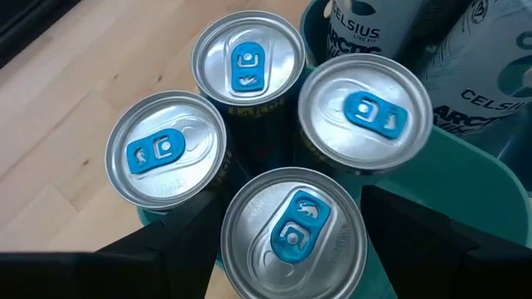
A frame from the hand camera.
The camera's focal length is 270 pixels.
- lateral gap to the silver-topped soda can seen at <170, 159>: left by 0.049 m
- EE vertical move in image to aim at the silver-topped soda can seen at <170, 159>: up
